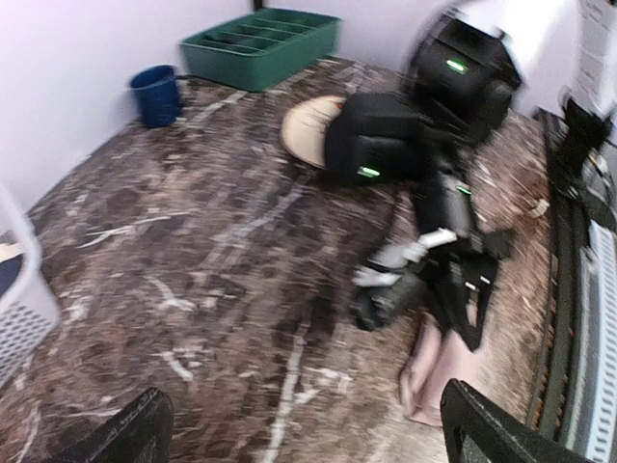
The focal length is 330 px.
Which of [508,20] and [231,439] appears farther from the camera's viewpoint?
[231,439]

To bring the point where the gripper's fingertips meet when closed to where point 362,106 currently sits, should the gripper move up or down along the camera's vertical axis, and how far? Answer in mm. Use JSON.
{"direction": "up", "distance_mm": 140}

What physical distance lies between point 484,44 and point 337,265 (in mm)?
248

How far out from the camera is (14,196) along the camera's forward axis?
398mm

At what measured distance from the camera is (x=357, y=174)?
22.5cm

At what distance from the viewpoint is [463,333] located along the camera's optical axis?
24.2 cm

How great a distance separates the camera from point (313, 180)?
421 mm

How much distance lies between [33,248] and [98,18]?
426mm

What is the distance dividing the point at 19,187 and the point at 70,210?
0.426ft

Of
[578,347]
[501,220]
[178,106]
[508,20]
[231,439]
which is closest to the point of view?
[508,20]

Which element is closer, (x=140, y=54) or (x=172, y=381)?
(x=172, y=381)

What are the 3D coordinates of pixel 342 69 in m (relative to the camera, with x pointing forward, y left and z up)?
(0.637, -0.089, 0.342)

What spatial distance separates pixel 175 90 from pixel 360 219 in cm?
37.2

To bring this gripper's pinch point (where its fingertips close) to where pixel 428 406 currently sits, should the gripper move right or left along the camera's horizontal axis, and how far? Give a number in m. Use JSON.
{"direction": "right", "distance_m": 0.104}

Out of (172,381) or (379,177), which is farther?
(172,381)

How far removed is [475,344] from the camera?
24.1 cm

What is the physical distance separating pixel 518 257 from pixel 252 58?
504 millimetres

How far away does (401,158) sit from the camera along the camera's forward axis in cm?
23.2

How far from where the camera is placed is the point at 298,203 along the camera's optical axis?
39.7cm

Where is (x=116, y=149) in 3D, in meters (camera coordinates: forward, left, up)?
(0.488, 0.311, 0.141)

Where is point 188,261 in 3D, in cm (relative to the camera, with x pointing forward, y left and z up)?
(34.7, 12.2, -3.2)

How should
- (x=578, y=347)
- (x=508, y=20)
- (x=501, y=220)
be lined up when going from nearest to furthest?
1. (x=508, y=20)
2. (x=578, y=347)
3. (x=501, y=220)

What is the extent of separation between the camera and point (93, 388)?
25.4 cm

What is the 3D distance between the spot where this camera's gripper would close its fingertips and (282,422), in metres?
0.184

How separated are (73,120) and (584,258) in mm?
810

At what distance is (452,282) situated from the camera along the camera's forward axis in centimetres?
23.0

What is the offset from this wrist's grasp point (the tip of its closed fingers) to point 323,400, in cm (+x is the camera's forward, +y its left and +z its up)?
(16.3, -1.7, -8.8)
